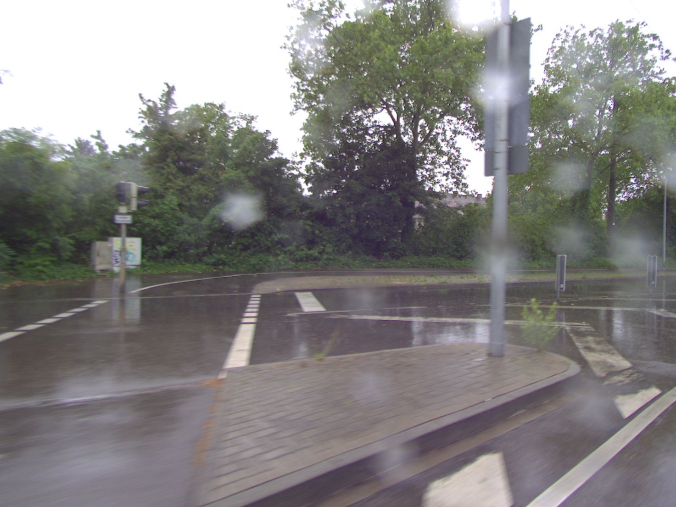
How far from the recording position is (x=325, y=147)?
21972 millimetres

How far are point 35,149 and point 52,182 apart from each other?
1.23 meters

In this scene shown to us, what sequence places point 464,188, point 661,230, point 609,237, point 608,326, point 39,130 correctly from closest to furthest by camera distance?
point 608,326
point 39,130
point 464,188
point 609,237
point 661,230

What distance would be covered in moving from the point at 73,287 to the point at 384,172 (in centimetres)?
1414

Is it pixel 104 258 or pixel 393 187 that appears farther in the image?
pixel 393 187

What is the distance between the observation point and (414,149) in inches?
888

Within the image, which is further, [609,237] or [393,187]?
[609,237]

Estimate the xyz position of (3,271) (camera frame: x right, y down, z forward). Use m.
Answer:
(-10.76, 0.54, 15.17)

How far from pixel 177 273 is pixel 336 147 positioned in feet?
30.4

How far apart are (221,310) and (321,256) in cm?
525

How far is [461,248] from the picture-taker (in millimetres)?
24876

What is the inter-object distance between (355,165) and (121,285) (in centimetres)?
1299

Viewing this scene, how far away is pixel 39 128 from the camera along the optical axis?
1535 cm

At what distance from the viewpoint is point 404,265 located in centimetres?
2339

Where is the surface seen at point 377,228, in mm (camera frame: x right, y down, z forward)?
(2064, -1220, 23348)

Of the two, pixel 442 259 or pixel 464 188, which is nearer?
pixel 442 259

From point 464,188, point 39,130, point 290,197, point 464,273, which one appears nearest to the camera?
point 39,130

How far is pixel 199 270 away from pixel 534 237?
759 inches

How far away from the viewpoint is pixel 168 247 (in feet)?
64.2

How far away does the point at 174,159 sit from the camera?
2290 cm

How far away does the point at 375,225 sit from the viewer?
23.7 meters

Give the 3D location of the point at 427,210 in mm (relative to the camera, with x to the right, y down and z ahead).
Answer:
(4637, -2132, 23455)

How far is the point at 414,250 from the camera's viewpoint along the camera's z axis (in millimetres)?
25173
